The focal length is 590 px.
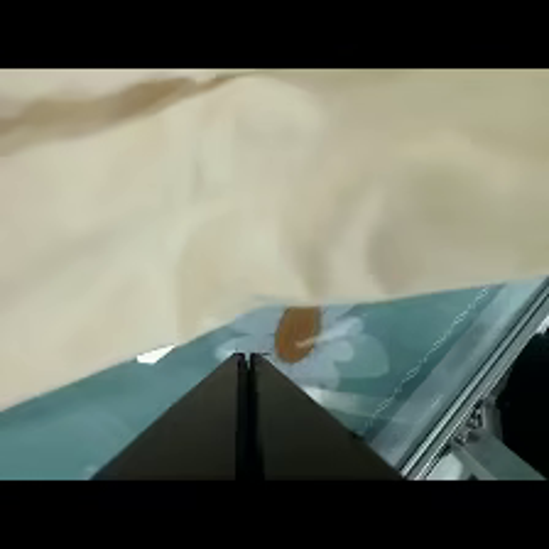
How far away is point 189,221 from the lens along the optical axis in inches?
10.05

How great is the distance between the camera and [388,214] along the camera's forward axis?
0.354 metres

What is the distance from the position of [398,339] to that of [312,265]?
115 mm

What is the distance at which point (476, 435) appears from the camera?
1.564ft

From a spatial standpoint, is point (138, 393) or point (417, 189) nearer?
point (138, 393)

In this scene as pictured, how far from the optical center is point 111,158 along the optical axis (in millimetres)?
221

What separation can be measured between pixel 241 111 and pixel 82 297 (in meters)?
0.105

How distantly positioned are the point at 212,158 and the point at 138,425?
0.404 ft

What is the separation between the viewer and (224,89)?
0.811 ft

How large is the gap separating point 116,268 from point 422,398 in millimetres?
290

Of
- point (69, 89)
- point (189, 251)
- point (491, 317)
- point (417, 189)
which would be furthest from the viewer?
point (491, 317)

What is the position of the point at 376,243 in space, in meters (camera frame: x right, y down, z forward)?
(0.072, -0.024, 0.352)

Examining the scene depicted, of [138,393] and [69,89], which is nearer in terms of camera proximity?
[69,89]

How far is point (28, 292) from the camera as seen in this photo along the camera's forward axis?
0.213 metres

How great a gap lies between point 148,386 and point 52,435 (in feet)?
0.150

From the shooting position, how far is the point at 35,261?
0.212 meters

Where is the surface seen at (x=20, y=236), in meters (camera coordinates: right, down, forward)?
(-0.082, -0.017, 0.206)

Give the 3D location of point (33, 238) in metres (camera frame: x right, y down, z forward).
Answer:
(-0.079, -0.016, 0.209)

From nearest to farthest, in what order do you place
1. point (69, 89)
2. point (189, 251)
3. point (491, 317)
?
point (69, 89), point (189, 251), point (491, 317)

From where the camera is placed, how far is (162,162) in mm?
237

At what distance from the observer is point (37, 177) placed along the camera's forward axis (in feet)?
0.669

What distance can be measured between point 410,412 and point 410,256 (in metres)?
0.129

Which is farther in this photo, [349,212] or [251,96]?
[349,212]
